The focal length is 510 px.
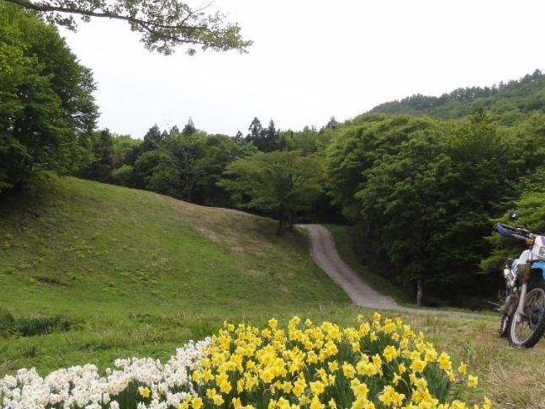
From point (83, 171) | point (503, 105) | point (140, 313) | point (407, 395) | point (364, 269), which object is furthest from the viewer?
point (503, 105)

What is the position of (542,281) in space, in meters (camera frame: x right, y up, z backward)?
(3.11, -0.98, -6.70)

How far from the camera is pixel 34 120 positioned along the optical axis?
965 inches

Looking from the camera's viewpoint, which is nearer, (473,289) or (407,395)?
(407,395)

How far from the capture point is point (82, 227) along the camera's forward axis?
25.1 m

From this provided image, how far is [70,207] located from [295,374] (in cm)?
2488

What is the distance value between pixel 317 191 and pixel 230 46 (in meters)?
28.9

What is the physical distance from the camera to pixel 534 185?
29.6 meters

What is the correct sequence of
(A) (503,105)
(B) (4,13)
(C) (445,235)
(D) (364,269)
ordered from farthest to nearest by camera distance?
(A) (503,105) → (D) (364,269) → (C) (445,235) → (B) (4,13)

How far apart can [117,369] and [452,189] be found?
29558 mm

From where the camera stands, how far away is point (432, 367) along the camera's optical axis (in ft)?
15.4

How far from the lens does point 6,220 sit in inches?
904

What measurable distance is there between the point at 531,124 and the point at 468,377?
32.8 metres

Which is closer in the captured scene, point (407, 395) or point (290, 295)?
point (407, 395)

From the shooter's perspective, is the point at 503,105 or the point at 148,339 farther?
the point at 503,105

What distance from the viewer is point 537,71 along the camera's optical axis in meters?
93.9

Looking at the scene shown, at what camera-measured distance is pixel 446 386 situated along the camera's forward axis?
412 cm

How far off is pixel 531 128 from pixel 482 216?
6.75 m

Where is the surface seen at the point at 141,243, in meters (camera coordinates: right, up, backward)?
(-6.94, -2.06, -26.07)

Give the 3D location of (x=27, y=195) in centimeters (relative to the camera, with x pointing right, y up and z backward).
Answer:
(-1320, 57, -2574)

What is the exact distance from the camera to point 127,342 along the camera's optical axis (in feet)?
24.6

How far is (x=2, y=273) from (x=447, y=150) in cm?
2594

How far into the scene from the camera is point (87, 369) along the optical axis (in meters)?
4.36
